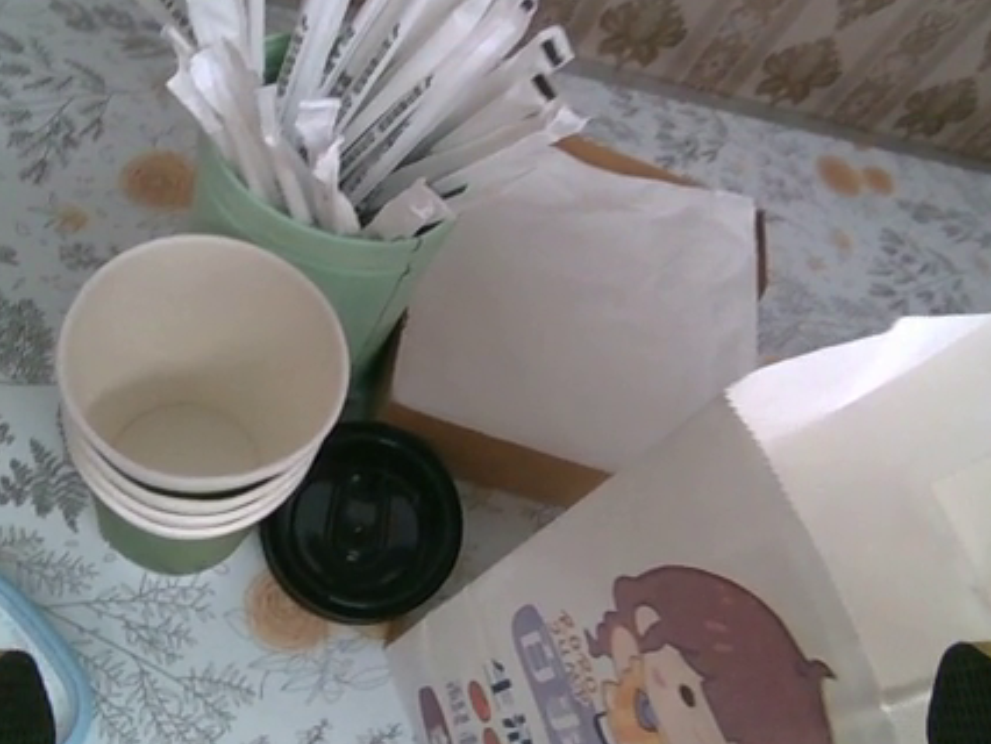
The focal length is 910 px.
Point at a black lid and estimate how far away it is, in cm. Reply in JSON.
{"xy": [361, 519], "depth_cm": 42.0}
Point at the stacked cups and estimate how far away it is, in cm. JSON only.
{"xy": [203, 377], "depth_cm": 36.3}
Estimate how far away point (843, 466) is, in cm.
27.2
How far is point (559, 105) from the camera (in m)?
0.311
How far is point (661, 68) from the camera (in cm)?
70.2
